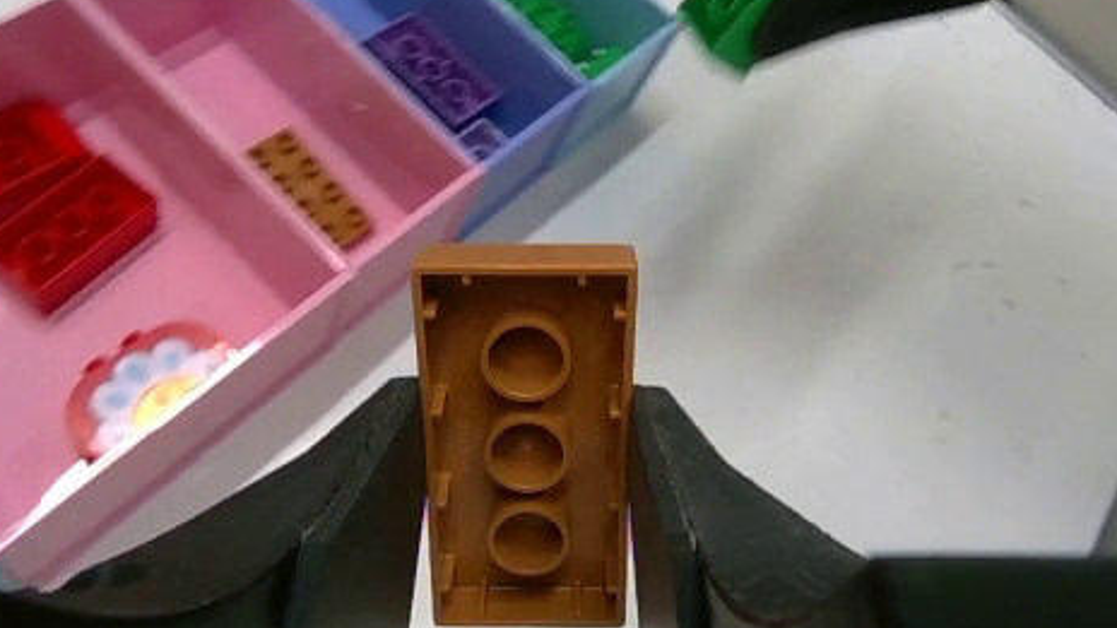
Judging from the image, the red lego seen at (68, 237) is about 6.1 centimeters long.
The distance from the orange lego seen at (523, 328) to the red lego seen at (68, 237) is 30.7 centimeters.
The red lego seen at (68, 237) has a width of 3.8 centimeters.
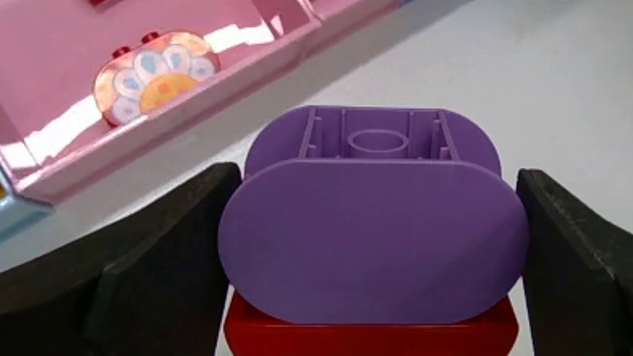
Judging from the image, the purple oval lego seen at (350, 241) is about 6.1 centimeters long.
